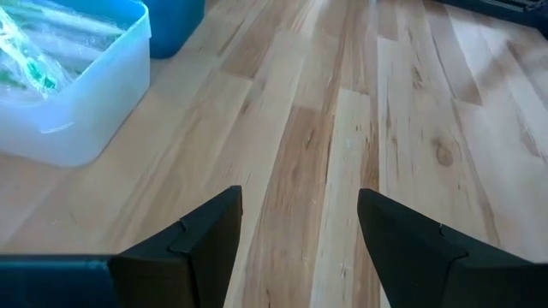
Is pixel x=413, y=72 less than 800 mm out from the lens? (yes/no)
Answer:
Yes
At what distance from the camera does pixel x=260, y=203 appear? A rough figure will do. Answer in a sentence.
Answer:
From the viewpoint of this photo, pixel x=260, y=203 is 199 mm away.
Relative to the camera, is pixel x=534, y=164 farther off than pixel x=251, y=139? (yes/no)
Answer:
Yes
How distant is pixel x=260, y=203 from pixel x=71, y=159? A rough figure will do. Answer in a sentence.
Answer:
The distance of pixel x=71, y=159 from pixel x=260, y=203 is about 131 mm.
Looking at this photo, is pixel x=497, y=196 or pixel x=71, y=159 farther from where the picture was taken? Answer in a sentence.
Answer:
Comparing how far pixel x=497, y=196 and pixel x=71, y=159 are from the camera, the farther is pixel x=497, y=196.
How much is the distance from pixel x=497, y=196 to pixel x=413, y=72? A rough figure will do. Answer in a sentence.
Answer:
Pixel x=497, y=196 and pixel x=413, y=72 are 177 mm apart.
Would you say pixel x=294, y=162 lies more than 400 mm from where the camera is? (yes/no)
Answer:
No
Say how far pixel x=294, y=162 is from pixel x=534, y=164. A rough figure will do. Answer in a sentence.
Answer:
Measured point to point, pixel x=294, y=162 and pixel x=534, y=164 are 251 mm apart.
